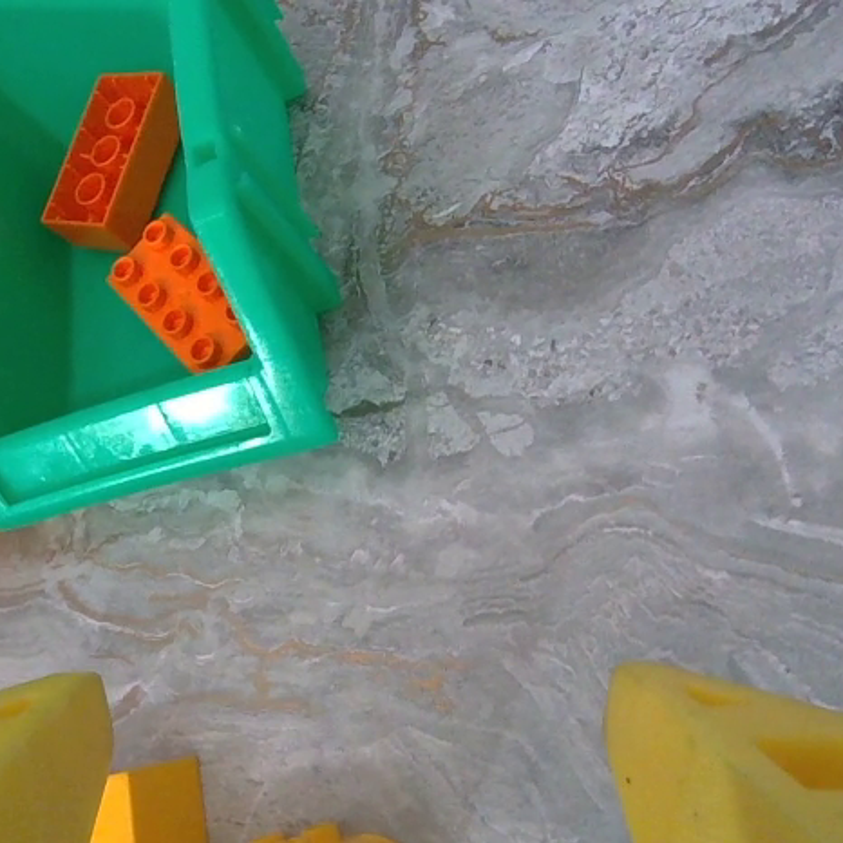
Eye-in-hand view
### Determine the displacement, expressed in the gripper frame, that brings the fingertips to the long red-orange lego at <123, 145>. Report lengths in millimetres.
Left: 83 millimetres / up: 58 millimetres / forward: 209 millimetres

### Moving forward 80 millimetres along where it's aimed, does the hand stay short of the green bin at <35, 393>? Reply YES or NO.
YES

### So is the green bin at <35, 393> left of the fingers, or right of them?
Left

